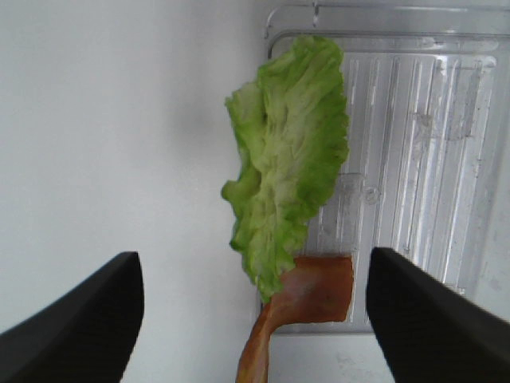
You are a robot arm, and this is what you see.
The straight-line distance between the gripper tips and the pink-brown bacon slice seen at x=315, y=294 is 13 centimeters.
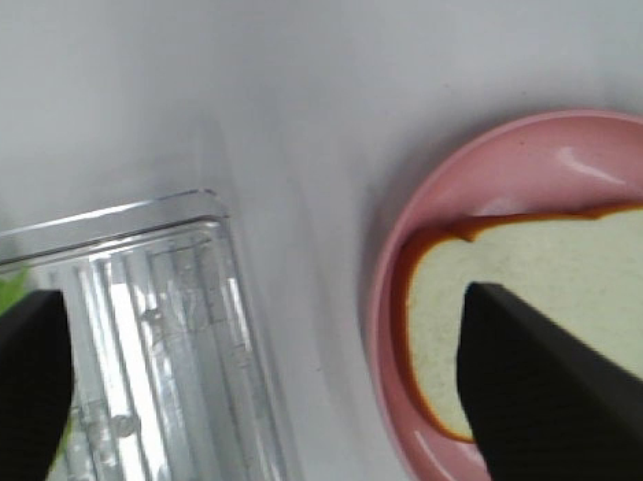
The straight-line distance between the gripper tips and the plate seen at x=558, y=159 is 26 centimeters.
